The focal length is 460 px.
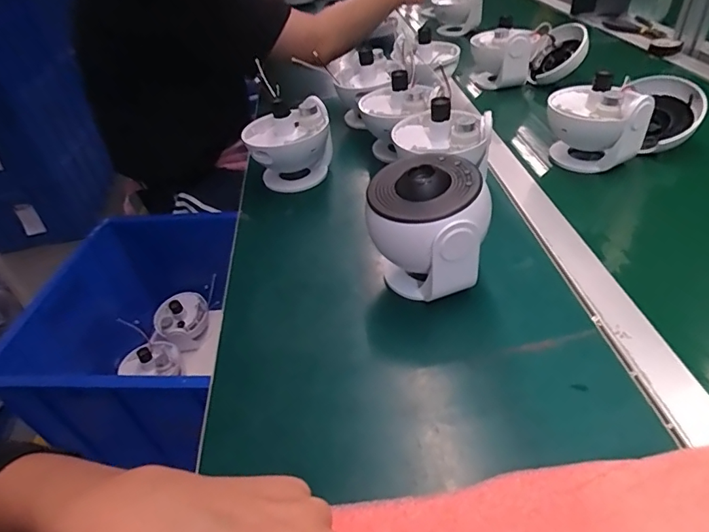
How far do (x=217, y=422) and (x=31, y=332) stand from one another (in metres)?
0.527

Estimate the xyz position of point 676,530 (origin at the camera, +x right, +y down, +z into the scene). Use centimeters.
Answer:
(19.2, 15.7, 27.6)

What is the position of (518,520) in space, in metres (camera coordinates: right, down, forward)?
(0.103, 0.160, 0.292)

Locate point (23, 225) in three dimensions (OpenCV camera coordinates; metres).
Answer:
(-1.324, -0.161, 1.853)

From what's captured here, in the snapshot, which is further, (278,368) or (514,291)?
(514,291)

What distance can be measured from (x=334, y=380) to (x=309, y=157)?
0.334m

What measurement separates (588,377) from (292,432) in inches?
9.64

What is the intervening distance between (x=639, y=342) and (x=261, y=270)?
0.373 m

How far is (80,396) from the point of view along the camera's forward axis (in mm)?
636

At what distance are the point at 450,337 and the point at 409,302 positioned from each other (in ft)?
0.191

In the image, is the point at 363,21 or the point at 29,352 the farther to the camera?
the point at 363,21

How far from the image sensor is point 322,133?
608mm

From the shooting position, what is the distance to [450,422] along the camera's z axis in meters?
0.373

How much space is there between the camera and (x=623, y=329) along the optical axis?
405mm

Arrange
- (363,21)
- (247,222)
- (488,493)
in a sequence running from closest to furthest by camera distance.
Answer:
(488,493)
(247,222)
(363,21)

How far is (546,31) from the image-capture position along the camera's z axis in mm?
837

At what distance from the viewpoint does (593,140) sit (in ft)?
1.891

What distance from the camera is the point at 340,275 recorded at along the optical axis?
1.641ft

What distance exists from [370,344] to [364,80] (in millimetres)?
487

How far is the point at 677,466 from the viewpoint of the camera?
301 millimetres

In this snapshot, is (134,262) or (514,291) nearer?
(514,291)

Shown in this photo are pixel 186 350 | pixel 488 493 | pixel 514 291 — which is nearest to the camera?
pixel 488 493

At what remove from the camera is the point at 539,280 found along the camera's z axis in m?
0.472
